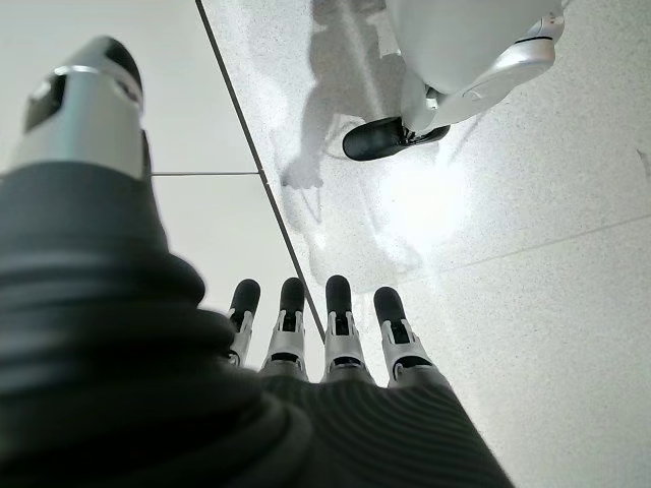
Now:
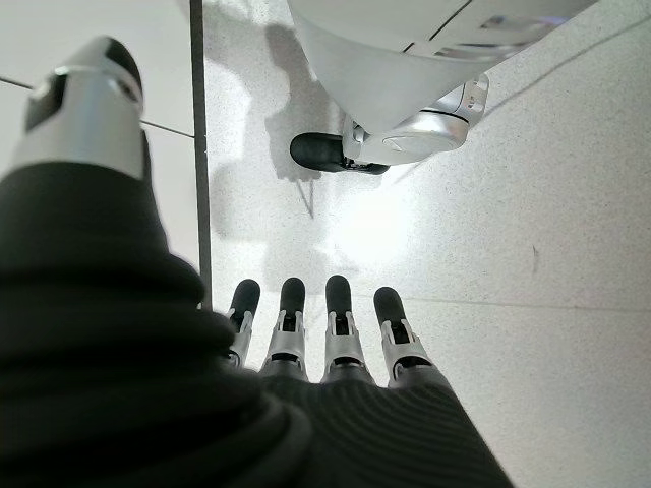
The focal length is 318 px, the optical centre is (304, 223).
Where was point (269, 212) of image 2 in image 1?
[343, 216]
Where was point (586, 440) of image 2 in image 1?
out of view
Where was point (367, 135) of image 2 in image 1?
[443, 96]
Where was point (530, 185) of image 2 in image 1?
[609, 88]
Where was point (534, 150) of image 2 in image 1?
[599, 52]
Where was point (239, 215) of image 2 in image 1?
[316, 228]
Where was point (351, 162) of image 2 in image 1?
[412, 136]
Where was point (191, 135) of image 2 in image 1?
[256, 172]
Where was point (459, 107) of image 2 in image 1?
[541, 27]
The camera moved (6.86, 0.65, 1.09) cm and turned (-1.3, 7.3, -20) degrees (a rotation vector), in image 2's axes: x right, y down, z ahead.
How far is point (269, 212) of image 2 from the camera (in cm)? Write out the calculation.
In image 1: (343, 216)
Lens distortion: small
Without the rotation = (343, 216) rotated by (1.3, -7.3, 20) degrees = (304, 216)
Shift in x = 304 - 269 = 35 px
Pixels from centre = 304 - 304 = 0 px
Depth = (focal length · move right - pixels from centre · move ahead) / shift = (318 · 6.86 - 0 · 1.09) / 35 = (2181.48 - 0) / 35 = 2181.48 / 35 = 62.3 cm
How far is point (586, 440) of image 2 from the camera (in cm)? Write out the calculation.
In image 1: out of view, so can't triangulate
Estimated depth ≈ 63.5 cm
